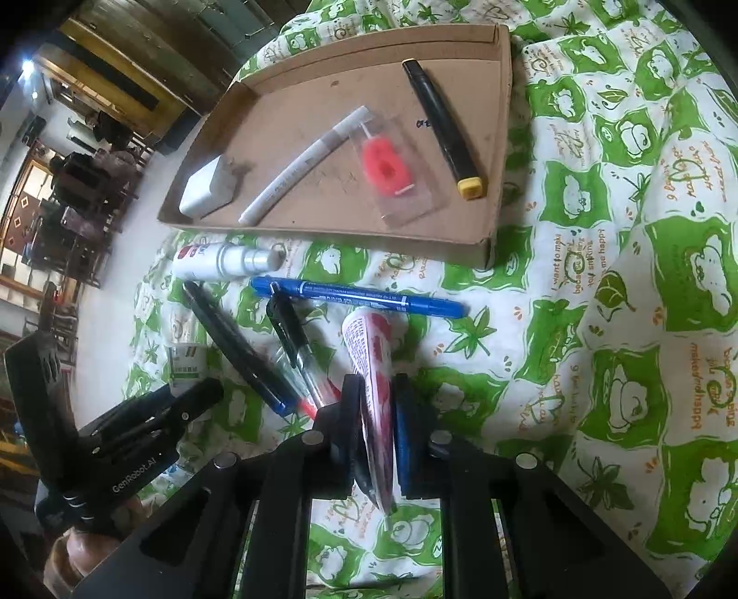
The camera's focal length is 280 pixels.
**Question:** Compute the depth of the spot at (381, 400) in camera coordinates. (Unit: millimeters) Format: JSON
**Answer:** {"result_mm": 101}

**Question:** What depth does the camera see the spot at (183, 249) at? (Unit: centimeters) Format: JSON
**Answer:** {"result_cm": 18.8}

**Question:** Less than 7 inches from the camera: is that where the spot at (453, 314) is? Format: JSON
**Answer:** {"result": true}

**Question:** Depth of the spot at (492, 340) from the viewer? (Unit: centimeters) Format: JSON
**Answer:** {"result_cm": 12.0}

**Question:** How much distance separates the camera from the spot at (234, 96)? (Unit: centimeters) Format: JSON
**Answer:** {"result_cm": 23.5}

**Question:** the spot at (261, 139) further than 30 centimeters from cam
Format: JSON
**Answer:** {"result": false}

